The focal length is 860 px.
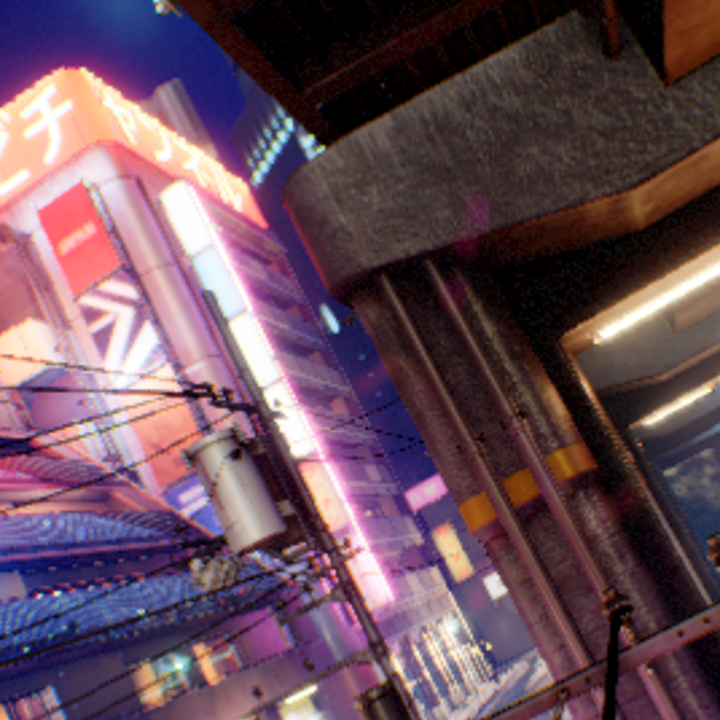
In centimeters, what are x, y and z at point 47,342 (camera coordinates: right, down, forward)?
(-1215, -48, 3666)

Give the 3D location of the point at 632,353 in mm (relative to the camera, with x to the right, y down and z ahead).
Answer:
(7245, -132, 21881)

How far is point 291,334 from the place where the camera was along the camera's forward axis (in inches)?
1846

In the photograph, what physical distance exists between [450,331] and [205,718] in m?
15.7

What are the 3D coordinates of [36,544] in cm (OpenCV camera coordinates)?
(-827, 494, 2358)

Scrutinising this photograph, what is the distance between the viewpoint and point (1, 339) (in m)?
36.9

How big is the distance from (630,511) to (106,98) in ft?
124

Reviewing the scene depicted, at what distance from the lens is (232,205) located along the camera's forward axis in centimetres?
5048

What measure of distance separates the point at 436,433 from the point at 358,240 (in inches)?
90.5

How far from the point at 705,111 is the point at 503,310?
2962mm

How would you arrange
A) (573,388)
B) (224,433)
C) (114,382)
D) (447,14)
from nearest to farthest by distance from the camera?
(447,14), (573,388), (224,433), (114,382)

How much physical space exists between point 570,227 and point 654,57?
1.88 meters

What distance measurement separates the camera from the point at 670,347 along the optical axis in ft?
70.7

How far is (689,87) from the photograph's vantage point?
28.3 ft

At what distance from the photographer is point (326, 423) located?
4393cm

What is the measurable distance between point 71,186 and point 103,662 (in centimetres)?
2452

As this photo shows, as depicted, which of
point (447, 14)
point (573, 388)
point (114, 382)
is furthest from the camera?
point (114, 382)

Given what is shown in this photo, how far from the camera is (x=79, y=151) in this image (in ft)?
132

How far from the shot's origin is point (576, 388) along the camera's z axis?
9971 mm

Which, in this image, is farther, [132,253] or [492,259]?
[132,253]

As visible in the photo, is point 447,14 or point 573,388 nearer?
point 447,14

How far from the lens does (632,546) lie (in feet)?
29.6

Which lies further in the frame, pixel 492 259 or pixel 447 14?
pixel 492 259
